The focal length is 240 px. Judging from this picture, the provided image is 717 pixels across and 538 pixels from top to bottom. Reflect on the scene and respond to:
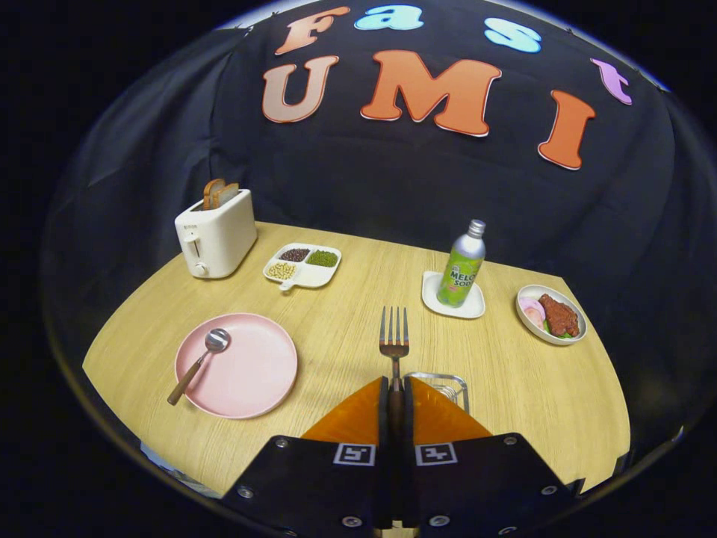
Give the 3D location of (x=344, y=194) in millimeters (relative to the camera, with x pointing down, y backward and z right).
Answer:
(-279, -772, -51)

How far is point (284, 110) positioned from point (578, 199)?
1.023 meters

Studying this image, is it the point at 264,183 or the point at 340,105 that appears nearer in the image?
the point at 340,105

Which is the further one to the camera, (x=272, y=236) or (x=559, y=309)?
(x=272, y=236)

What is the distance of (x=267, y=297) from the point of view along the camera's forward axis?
18.73 inches

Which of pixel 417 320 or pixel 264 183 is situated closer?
pixel 417 320

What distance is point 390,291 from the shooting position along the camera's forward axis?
507mm

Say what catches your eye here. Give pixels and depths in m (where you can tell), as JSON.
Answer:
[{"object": "wire cutlery holder", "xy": [446, 385]}, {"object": "soda bottle", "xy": [463, 265], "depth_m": 0.397}, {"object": "spoon", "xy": [200, 359], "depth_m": 0.305}, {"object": "wooden table", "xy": [331, 321], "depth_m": 0.427}, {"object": "pink plate", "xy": [249, 370], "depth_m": 0.314}, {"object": "fork", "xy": [394, 337]}]

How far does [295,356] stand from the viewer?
1.061 ft

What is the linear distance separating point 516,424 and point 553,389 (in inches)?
4.40

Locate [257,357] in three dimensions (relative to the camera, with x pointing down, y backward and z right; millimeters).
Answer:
(153, -337, -163)

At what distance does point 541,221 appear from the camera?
23.34 inches

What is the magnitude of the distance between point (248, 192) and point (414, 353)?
1.903 feet

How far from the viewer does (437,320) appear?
43.4cm

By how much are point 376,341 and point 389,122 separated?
652mm

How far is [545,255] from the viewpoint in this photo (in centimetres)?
64.9

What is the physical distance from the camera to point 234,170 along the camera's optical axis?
0.857 m

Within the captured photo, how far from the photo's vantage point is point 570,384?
0.262 metres
